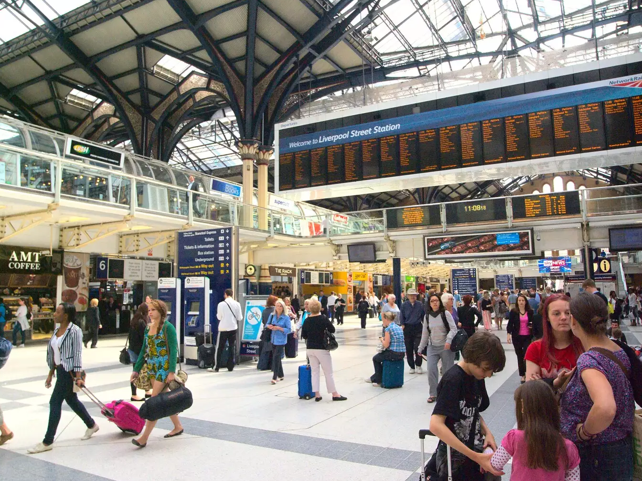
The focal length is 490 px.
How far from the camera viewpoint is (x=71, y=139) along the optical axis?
1746cm

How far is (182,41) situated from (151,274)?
11.2m

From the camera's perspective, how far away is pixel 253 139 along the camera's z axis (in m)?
23.5

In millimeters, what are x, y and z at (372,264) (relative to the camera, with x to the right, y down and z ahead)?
(3550, 1659, 33559)

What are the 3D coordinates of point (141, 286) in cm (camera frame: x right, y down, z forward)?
(-781, 199, 2147)

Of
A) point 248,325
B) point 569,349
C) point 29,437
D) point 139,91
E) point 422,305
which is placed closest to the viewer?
point 569,349

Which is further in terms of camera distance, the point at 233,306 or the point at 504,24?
the point at 504,24

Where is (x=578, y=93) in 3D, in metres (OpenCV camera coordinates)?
(6.44, -3.68, 12.05)

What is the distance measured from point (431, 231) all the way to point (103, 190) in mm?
11034

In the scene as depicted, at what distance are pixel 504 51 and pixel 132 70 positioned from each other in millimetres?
19065

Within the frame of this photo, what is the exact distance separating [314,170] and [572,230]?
29.1 feet

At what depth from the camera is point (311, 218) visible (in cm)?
2131

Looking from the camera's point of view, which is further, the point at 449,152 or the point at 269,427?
the point at 449,152

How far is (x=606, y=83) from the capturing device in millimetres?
11853

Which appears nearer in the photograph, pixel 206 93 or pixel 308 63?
pixel 308 63

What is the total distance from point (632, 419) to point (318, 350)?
17.9 feet

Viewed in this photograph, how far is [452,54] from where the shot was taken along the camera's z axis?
25554mm

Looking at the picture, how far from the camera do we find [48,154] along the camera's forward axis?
13497mm

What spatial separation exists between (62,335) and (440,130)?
430 inches

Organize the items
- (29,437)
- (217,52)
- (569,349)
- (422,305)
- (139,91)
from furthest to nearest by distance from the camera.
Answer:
(139,91) > (217,52) > (422,305) > (29,437) > (569,349)

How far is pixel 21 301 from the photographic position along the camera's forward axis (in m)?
15.9

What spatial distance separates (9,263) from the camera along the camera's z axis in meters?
16.5

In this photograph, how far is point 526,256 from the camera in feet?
53.3
